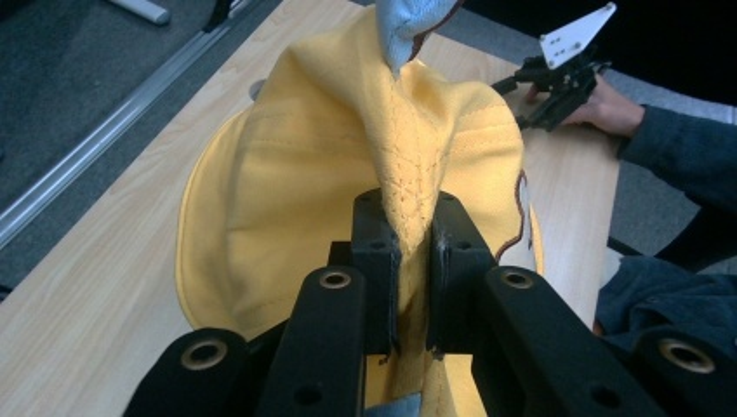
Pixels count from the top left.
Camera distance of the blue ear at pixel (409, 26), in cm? 9.5 centimetres
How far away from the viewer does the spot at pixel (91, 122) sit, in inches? 48.5 inches
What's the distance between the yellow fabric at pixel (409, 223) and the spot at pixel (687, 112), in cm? 185.7 centimetres
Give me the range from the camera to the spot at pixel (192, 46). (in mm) 1417 millimetres
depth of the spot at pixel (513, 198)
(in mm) 144 millimetres
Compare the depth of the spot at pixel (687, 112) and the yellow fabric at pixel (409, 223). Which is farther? the spot at pixel (687, 112)
